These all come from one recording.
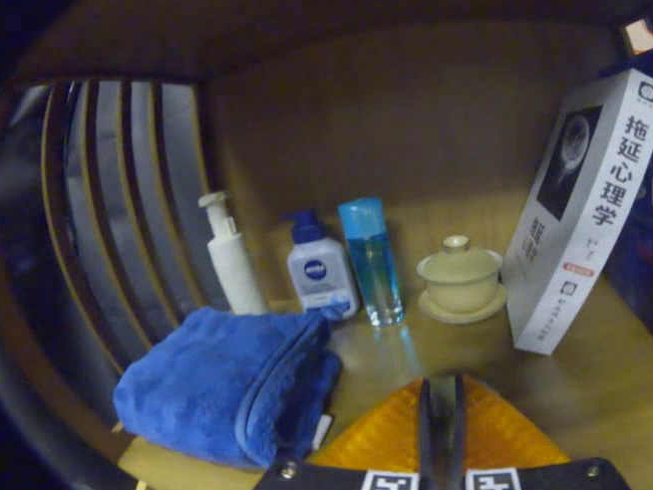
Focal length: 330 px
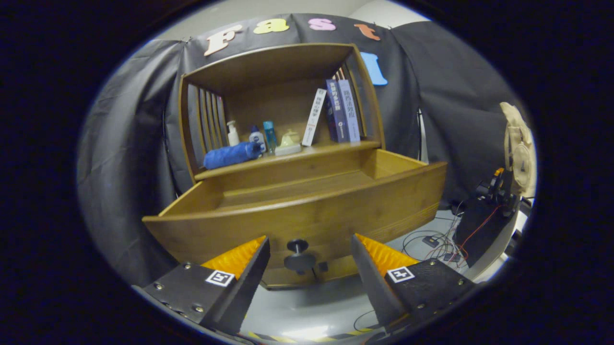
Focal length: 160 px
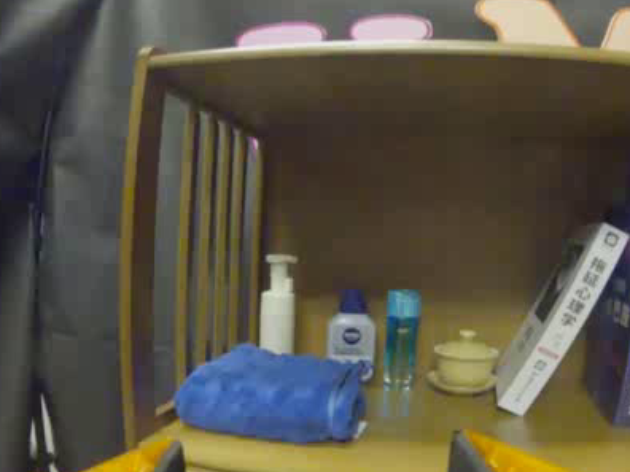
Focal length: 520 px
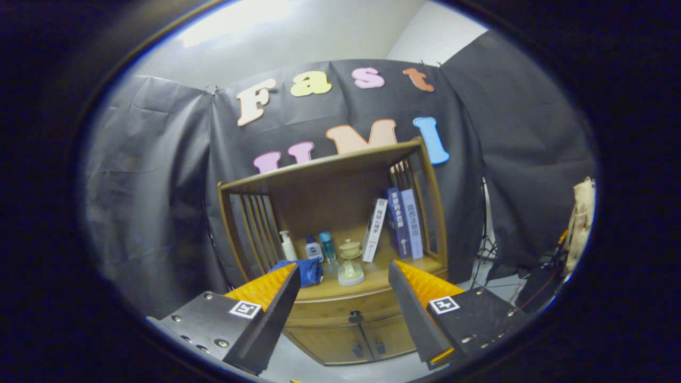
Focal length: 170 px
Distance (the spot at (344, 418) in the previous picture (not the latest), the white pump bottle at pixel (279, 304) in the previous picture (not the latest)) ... 24.8 cm.
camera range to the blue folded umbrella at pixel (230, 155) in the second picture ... 41.0 cm.
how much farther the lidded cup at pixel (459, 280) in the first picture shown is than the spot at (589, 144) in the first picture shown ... 7.7 cm.
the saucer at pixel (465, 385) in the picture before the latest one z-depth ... 58.1 cm.
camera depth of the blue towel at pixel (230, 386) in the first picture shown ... 18.6 cm.
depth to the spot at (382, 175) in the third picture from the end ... 39.6 cm.
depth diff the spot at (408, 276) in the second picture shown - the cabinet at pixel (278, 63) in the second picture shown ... -33.2 cm.
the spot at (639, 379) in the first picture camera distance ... 12.9 cm.
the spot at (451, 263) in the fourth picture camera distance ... 89.0 cm.
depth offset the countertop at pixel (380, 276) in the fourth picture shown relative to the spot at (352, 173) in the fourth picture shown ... -25.2 cm.
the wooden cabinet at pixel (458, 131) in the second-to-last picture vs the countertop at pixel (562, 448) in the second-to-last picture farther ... The wooden cabinet.
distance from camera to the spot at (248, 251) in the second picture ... 11.0 cm.
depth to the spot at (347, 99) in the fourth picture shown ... 84.9 cm.
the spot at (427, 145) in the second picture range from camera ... 92.9 cm.
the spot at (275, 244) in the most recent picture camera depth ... 65.4 cm.
